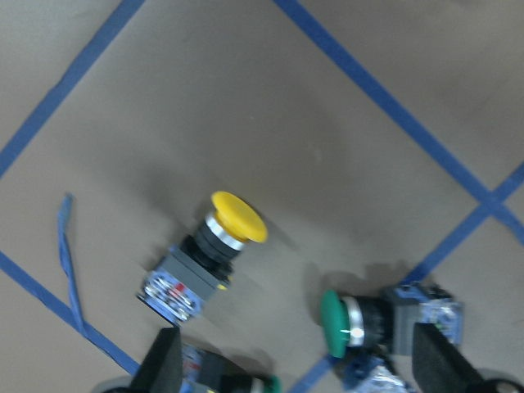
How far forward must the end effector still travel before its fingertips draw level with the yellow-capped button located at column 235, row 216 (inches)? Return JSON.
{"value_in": 2.1}
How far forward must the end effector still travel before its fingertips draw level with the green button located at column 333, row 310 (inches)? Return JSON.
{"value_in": 2.3}
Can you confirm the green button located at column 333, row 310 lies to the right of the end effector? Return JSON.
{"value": true}
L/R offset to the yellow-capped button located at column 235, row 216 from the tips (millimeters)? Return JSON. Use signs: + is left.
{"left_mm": 29}
